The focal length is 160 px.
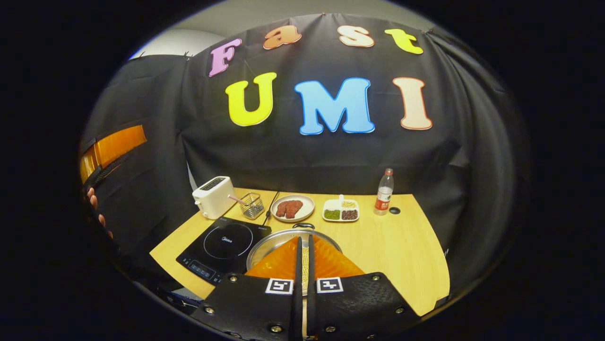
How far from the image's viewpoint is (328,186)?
76.1 cm

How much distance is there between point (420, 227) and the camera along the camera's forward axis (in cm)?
43.3

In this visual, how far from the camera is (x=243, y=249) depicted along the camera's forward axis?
405 millimetres

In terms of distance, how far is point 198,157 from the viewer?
81.1 cm

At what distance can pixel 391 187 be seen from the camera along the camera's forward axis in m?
0.515

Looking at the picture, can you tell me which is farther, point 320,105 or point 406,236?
point 320,105

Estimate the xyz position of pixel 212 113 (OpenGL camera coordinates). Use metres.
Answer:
(-0.543, 0.414, -0.722)

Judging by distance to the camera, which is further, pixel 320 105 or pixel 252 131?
pixel 252 131

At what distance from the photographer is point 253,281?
6.1 centimetres

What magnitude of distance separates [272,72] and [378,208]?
85.6cm

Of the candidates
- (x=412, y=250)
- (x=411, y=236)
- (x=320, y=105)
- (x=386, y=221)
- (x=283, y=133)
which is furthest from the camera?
(x=283, y=133)

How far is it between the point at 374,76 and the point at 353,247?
78.5 cm

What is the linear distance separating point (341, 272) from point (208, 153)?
101.4 cm

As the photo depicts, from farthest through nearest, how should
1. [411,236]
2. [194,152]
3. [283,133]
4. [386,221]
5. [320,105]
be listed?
[194,152], [283,133], [320,105], [386,221], [411,236]

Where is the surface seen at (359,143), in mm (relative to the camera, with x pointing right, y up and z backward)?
(251, 157, -629)

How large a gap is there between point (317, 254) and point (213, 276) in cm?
42.2

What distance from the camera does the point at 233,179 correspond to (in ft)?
2.912

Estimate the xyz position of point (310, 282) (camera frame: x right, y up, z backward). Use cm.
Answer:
(0.4, -7.2, -6.8)

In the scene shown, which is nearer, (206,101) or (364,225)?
(364,225)

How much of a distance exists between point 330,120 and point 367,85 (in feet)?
0.837

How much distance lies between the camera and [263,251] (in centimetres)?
39.7

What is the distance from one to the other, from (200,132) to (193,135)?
0.062 m

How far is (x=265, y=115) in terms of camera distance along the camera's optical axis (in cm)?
66.8
